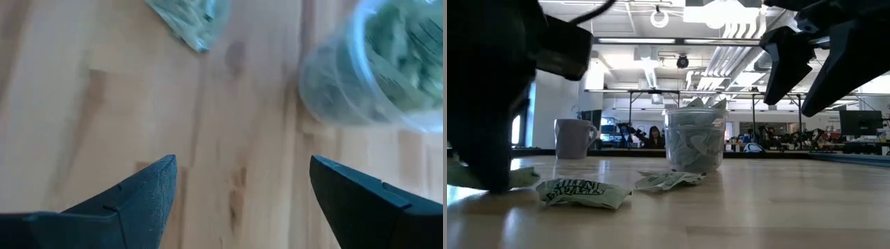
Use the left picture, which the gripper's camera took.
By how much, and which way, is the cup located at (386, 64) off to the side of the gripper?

right: 0.107 m

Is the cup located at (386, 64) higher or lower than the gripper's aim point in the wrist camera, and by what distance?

up: 0.041 m

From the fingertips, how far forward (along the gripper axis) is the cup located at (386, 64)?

0.073 m

